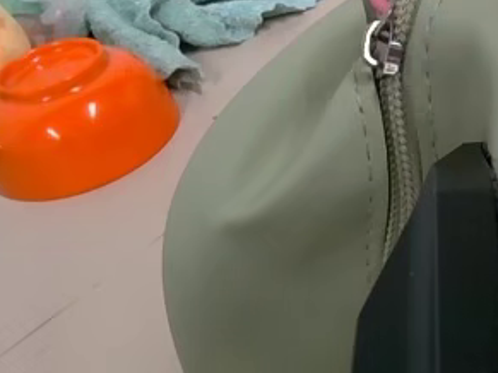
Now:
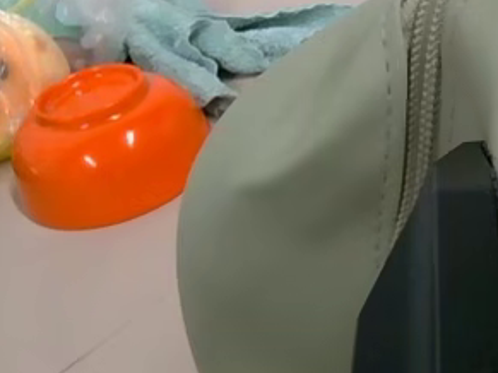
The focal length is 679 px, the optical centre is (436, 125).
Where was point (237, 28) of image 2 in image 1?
[198, 2]
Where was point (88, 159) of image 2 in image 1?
[51, 132]
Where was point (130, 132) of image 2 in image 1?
[92, 104]
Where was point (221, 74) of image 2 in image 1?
[183, 47]
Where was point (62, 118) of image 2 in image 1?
[23, 92]
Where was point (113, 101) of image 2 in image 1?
[74, 74]
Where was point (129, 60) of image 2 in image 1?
[90, 35]
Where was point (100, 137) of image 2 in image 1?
[62, 110]
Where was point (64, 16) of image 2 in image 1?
out of view
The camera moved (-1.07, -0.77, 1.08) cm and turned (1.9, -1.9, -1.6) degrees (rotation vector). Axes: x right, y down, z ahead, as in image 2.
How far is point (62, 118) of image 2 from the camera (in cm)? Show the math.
In image 1: (23, 92)
Lens distortion: too large to triangulate
Estimated depth ≈ 33.8 cm
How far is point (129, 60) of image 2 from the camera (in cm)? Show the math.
In image 1: (90, 35)
Lens distortion: small
With the camera's turn undone = (90, 35) rotated by (-1.9, 1.9, 1.6) degrees = (121, 50)
Shift in y = 50 − 60 = -10 px
Pixels from centre = 50 − 125 = -75 px
Depth = (focal length × move down − pixels from centre × move ahead) / shift = (679 × (-0.77) − (-75) × 1.08) / (-10) = (-522.83 − (-81)) / (-10) = -441.83 / (-10) = 44.2 cm
